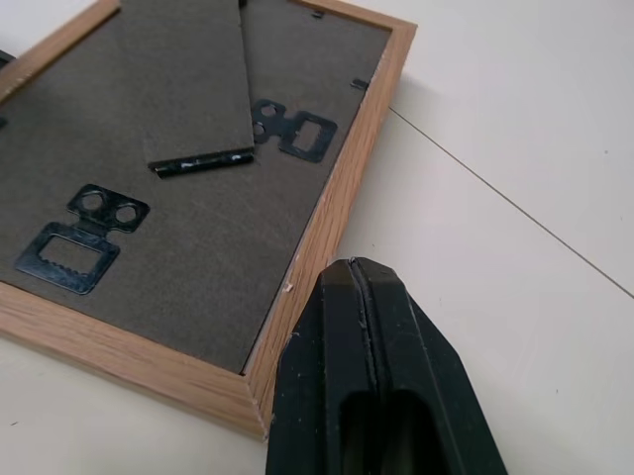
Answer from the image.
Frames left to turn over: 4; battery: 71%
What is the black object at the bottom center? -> The gripper's jaws
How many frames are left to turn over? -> There are 4 frames left to turn over.
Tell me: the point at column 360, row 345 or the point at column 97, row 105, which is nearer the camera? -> The point at column 360, row 345
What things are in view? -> Picture frame, stand leg, metal hangers, black gripper, white surface
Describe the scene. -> A picture frame with a light wood border lies face down on a white surface, showing its dark backing board, metal hangers and a flat stand leg. Black gripper jaws reach in from the bottom of the view. A thin dark line runs across the white surface on the right.
